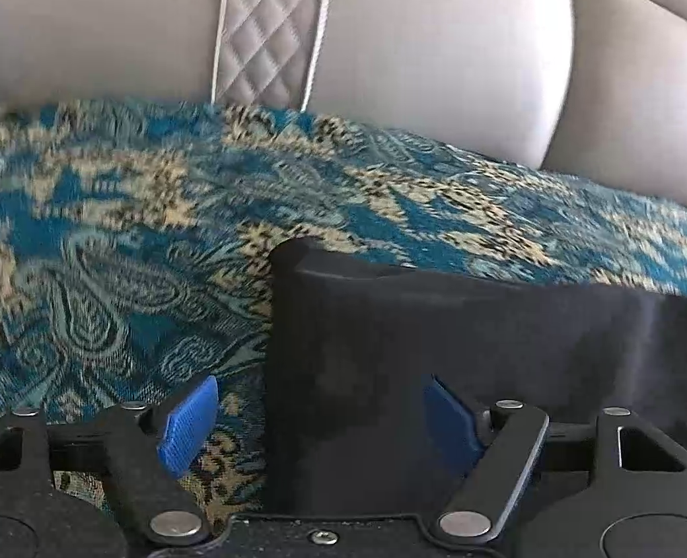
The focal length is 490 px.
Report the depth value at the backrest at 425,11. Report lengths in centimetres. 40.2 cm
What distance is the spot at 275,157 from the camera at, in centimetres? 36.3 cm
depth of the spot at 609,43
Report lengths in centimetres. 46.8 cm
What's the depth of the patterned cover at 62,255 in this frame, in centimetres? 22.9 cm
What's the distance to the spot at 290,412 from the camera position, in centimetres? 17.3 cm
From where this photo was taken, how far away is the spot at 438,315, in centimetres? 21.2 cm
